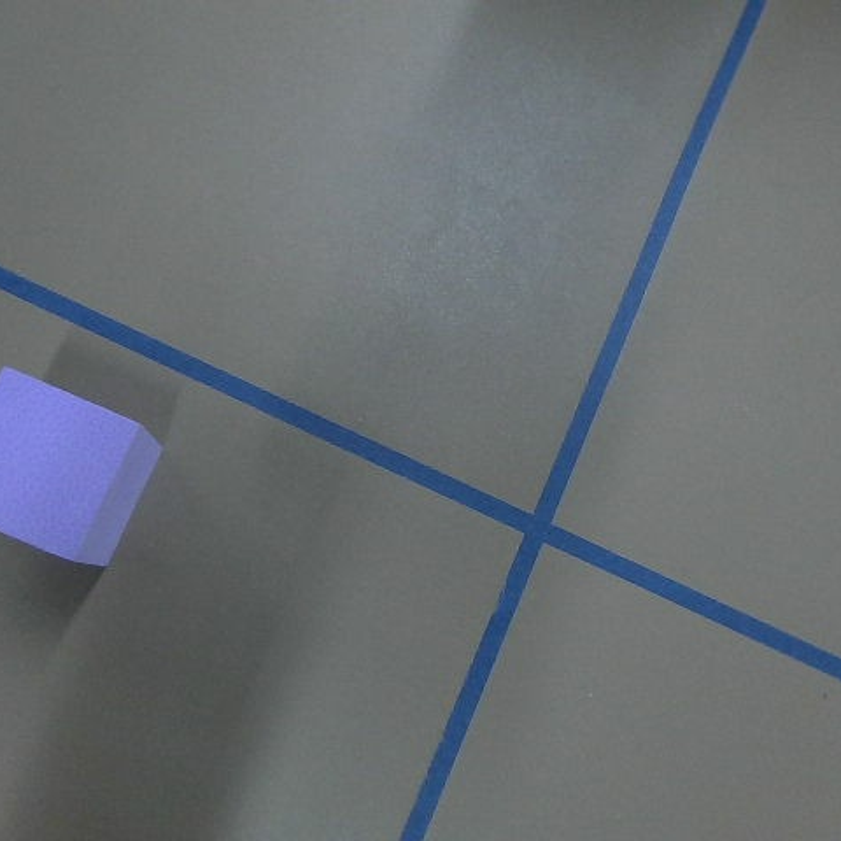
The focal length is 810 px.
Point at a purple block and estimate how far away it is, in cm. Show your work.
Location: (49, 468)
Edges: (19, 538), (79, 398)
Span in the image = √((79 - 19)² + (538 - 398)²) = 152 px
True span ≈ 6.0 cm
Distance from the camera = focal length · true span / span in the image = 810 · 6.0 / 152 = 32.0 cm
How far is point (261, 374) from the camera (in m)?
0.399
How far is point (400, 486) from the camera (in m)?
0.396
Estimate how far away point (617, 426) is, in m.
0.414
